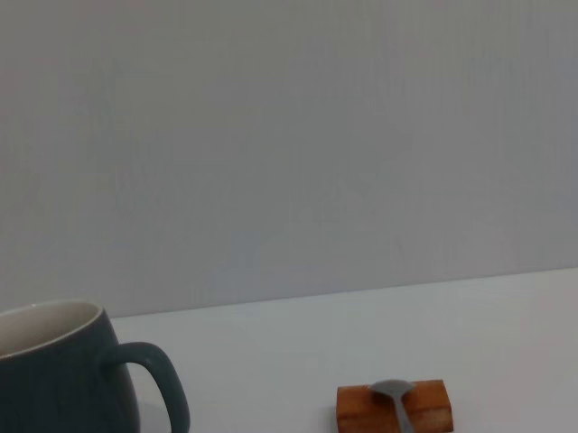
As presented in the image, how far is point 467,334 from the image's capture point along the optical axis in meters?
0.40

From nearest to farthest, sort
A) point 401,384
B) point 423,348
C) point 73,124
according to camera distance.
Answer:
1. point 401,384
2. point 423,348
3. point 73,124

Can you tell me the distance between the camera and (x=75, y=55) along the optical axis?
1.554 ft

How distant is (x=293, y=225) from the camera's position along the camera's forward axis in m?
0.51

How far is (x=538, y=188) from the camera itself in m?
0.49

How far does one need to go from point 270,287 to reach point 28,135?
0.26m

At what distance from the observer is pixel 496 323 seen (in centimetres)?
41.6

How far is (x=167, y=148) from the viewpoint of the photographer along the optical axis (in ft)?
1.62

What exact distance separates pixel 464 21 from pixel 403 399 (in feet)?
1.03

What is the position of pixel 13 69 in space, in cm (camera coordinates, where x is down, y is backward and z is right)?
(-13.0, -48.2, -24.6)

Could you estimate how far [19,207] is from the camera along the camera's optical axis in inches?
20.39

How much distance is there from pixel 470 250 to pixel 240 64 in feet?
0.88

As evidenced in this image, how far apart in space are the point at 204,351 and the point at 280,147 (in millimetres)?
187

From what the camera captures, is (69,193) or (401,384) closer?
(401,384)

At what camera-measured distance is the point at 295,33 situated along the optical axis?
460 mm

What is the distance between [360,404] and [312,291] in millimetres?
237

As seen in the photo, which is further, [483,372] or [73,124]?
[73,124]

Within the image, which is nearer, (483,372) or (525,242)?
(483,372)

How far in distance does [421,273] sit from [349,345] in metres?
0.14

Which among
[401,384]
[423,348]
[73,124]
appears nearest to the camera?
[401,384]

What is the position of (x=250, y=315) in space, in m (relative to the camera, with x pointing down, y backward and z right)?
(0.090, -0.502, -0.041)

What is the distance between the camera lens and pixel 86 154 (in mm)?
499

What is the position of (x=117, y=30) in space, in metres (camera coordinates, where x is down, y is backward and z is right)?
(-0.159, -0.465, -0.149)
